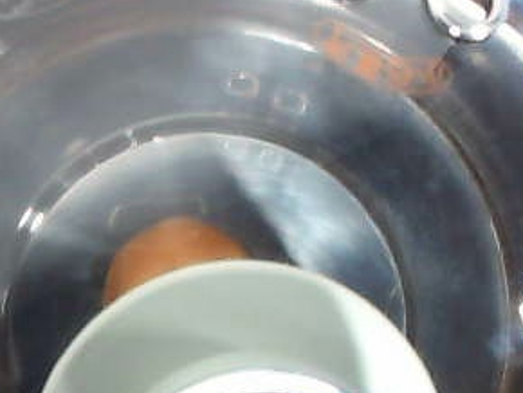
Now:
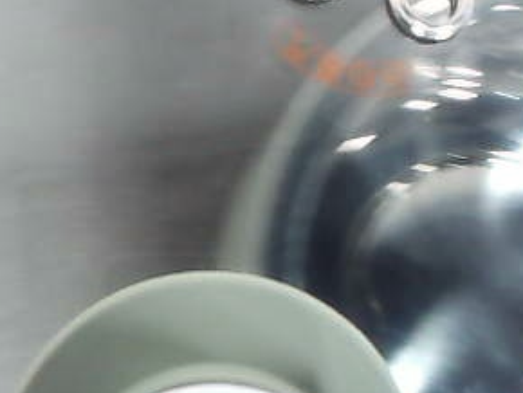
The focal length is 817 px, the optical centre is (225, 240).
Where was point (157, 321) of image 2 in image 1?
moved
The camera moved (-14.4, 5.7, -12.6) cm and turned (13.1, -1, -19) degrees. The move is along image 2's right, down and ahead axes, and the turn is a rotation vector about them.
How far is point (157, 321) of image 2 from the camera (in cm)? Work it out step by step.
In image 1: it moved, so can't triangulate
Estimated depth ≈ 11.3 cm
